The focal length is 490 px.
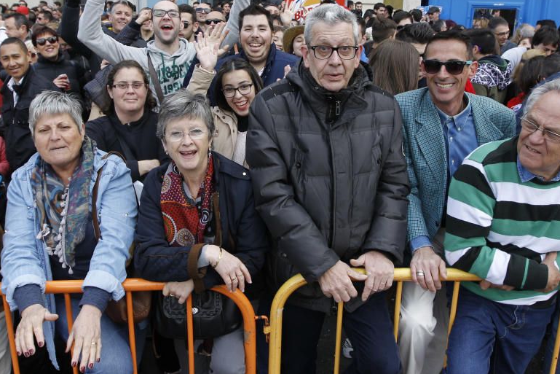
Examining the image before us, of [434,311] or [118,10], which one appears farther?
[118,10]

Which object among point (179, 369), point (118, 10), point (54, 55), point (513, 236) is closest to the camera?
point (513, 236)

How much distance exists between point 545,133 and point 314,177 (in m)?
1.03

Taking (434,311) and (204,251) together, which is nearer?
(204,251)

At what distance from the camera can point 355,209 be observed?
233 cm

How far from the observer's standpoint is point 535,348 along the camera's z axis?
2474mm

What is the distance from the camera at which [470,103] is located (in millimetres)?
2617

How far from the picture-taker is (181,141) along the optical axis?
96.3 inches

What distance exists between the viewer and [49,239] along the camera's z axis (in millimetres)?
2613

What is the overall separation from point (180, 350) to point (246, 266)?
67 centimetres

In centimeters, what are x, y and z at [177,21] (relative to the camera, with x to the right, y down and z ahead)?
(-90, -146, 430)

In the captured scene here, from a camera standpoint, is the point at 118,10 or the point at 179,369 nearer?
the point at 179,369

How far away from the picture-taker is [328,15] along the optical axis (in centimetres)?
230

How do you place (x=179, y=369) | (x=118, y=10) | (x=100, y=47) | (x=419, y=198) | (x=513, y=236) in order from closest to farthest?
(x=513, y=236)
(x=419, y=198)
(x=179, y=369)
(x=100, y=47)
(x=118, y=10)

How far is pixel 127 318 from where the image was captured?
2.56m

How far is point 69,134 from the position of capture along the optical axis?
2.63 metres

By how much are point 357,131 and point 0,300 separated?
2097mm

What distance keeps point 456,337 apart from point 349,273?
65cm

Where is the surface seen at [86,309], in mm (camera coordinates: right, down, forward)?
(-897, 566, 2334)

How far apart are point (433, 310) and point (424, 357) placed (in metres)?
0.26

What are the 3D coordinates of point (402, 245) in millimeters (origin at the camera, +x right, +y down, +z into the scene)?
(597, 283, 2360)

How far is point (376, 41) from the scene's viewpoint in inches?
247

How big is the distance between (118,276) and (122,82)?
139 cm
